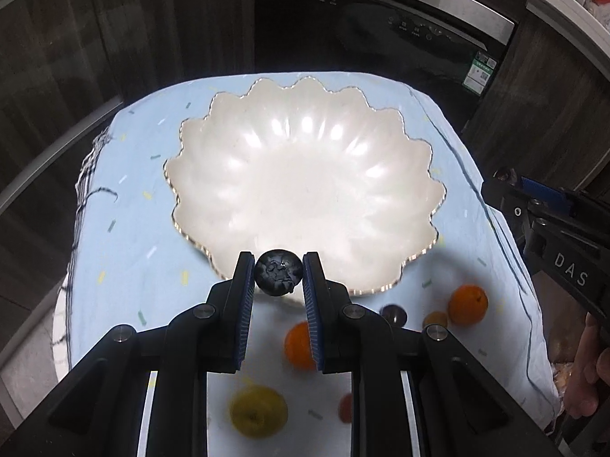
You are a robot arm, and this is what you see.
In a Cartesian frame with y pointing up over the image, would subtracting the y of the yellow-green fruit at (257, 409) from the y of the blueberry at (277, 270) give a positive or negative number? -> Positive.
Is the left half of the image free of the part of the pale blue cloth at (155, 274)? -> No.
